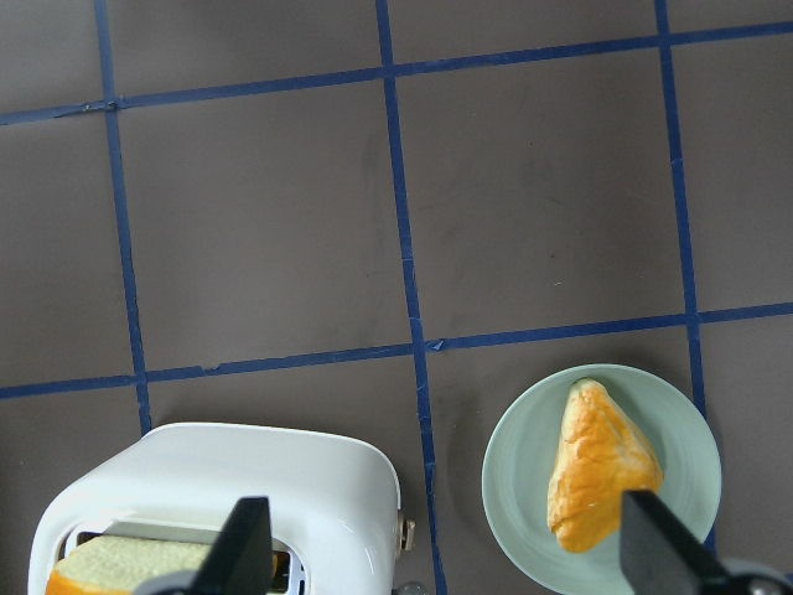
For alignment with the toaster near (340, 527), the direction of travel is left.
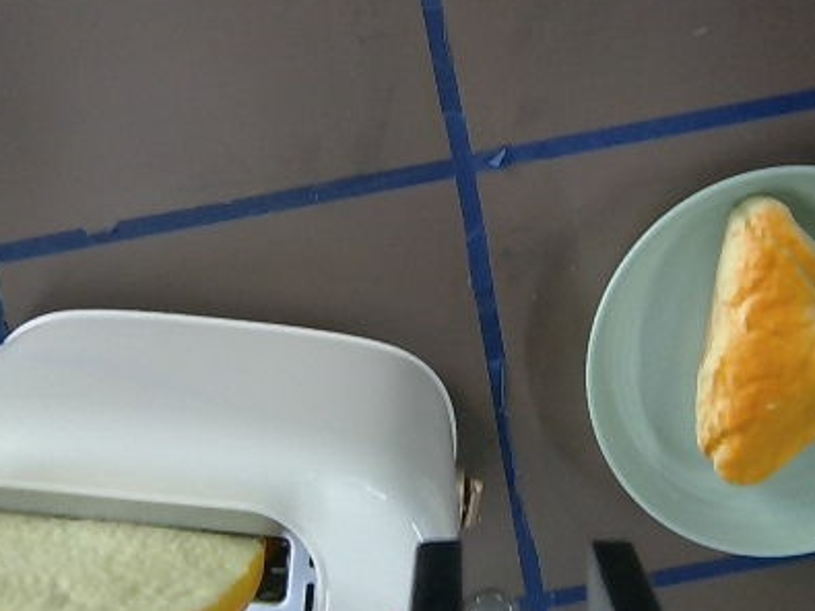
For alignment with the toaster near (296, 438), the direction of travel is left.
